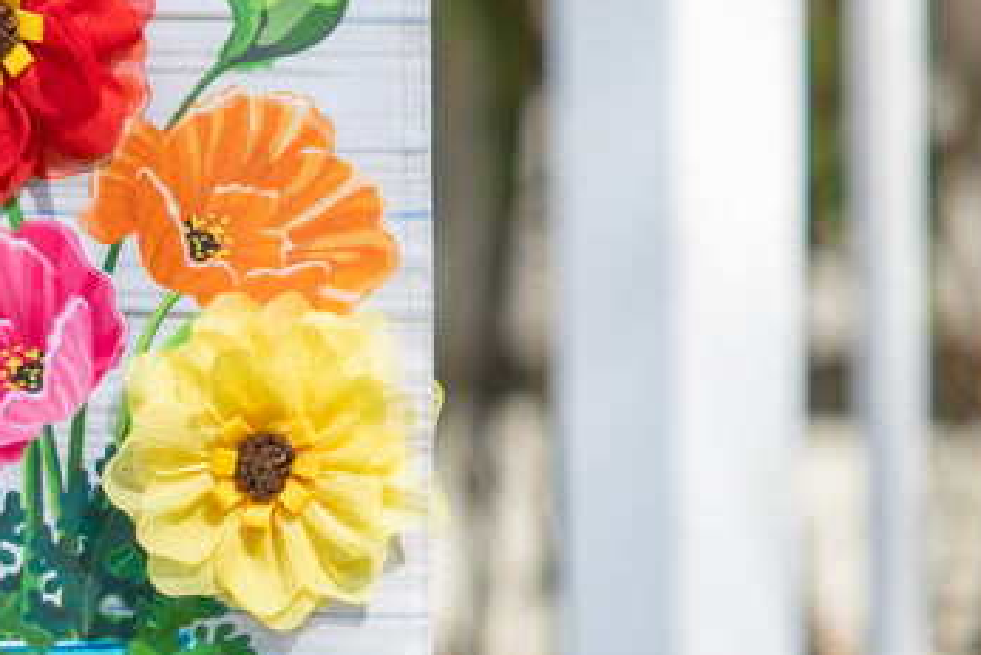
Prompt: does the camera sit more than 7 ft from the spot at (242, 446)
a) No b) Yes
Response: a

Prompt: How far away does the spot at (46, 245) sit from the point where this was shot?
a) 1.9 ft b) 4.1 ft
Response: b

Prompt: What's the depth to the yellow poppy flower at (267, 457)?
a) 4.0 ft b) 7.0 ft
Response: a

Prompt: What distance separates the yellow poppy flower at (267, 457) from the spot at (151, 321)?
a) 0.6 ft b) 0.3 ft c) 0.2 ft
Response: c

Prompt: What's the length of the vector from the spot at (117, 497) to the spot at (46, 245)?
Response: 0.3 ft

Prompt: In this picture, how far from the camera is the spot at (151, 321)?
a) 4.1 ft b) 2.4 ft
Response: a

